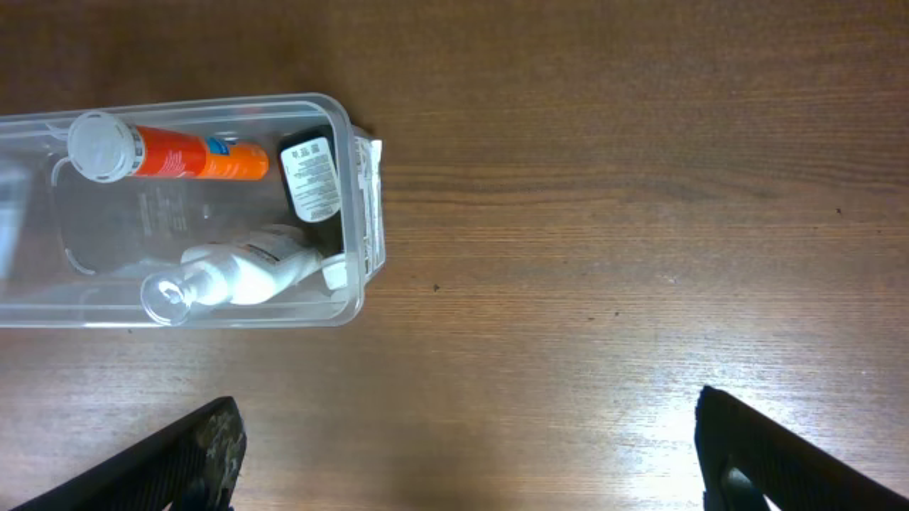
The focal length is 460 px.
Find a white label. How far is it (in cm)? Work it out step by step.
Location: (308, 179)
Endpoints: (302, 143), (321, 220)
Apparent span = √((321 - 302)² + (220 - 143)²) = 79 px
Physical span ≈ 5.5 cm
Distance from the camera = focal length × physical span / apparent span = 460 × 5.5 / 79 = 32.0 cm
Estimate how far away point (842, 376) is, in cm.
33.3
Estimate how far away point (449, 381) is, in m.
0.374
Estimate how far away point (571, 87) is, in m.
0.324
